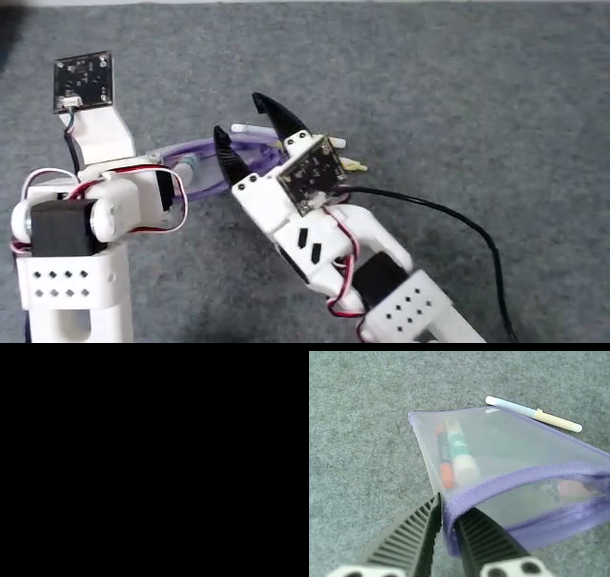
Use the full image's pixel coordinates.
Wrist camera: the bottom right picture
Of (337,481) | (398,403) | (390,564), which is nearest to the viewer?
(390,564)

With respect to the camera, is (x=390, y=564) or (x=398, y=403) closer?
(x=390, y=564)

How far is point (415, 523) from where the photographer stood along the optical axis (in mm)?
102

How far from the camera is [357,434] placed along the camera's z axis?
0.282 metres

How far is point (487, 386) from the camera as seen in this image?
0.313m

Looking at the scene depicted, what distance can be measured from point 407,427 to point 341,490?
115 mm

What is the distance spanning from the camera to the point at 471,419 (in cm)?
27.0

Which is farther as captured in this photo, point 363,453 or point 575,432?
point 575,432

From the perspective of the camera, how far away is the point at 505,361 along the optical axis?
1.058ft

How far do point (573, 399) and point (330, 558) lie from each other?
389 millimetres

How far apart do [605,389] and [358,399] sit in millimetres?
362

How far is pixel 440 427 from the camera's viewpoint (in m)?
0.242

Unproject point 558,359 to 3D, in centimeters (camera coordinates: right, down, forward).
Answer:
(15.2, -15.9, 33.2)

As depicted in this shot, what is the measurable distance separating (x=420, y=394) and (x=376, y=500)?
0.152m

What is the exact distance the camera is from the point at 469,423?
25.9 cm

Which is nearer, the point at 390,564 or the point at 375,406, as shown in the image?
the point at 390,564

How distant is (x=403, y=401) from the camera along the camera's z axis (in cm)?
29.6

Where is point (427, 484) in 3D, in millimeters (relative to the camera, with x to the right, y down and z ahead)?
(-42, 27, 281)

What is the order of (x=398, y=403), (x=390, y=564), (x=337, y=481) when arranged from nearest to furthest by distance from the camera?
(x=390, y=564) → (x=337, y=481) → (x=398, y=403)

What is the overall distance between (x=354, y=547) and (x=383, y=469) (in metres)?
0.099

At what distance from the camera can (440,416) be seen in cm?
27.9

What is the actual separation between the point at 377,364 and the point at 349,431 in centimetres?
10.2

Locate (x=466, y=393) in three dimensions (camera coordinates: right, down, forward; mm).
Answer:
(10, -99, 307)
